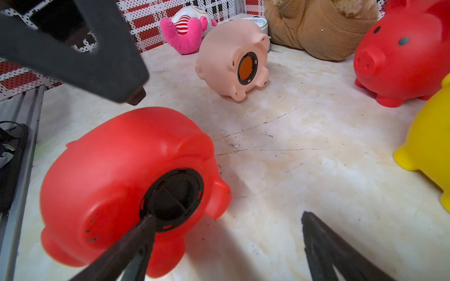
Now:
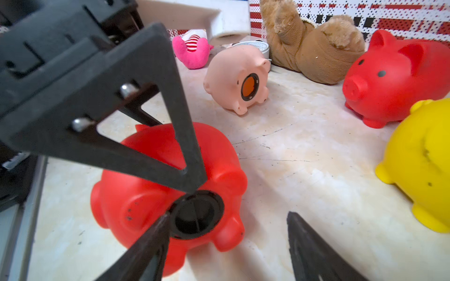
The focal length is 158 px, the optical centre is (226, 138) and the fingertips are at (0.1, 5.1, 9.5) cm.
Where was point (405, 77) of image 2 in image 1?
[433, 43]
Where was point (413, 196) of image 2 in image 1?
[442, 184]
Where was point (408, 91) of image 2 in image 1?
[436, 60]
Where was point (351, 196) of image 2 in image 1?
[368, 187]
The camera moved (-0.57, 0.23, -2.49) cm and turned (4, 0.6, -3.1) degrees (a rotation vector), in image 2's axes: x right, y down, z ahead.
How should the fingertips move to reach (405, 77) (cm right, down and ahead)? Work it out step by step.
In image 1: (433, 43)
Lens distortion: small
Corrected for the turn = (433, 43) rotated by (-4, -0.6, 3.1) degrees = (426, 69)
Shift in x = 426 - 405 = 21 px
Pixels from centre = 426 - 226 = 200 px
Depth = (focal length * move right - pixels from centre * move ahead) / shift = (158 * (-0.57) - 200 * (-2.49)) / 21 = (-90.06 - (-498)) / 21 = 407.94 / 21 = 19.4 cm
Right of the camera: about 22.2 cm
Down from the camera: about -7.0 cm
From the fingertips = (right, down, depth) - fingertips = (22.2, -7.0, 19.4) - (0.1, 5.1, 9.5) = (22.1, -12.1, 9.9) cm
If I closed now, would that point be between the fingertips? no
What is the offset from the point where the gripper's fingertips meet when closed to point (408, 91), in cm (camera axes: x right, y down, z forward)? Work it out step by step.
In image 1: (436, 60)
Lens distortion: small
Corrected for the turn = (436, 60) rotated by (-4, -0.6, 3.1) degrees = (429, 85)
Shift in x = 429 - 408 = 21 px
Pixels from centre = 429 - 226 = 203 px
Depth = (focal length * move right - pixels from centre * move ahead) / shift = (158 * (-0.57) - 203 * (-2.49)) / 21 = (-90.06 - (-505.47)) / 21 = 415.41 / 21 = 19.8 cm
Right of the camera: about 23.0 cm
Down from the camera: about -5.4 cm
From the fingertips = (right, down, depth) - fingertips = (23.0, -5.4, 19.8) - (0.1, 5.1, 9.5) = (22.9, -10.5, 10.3) cm
If I closed now, would that point be between the fingertips? no
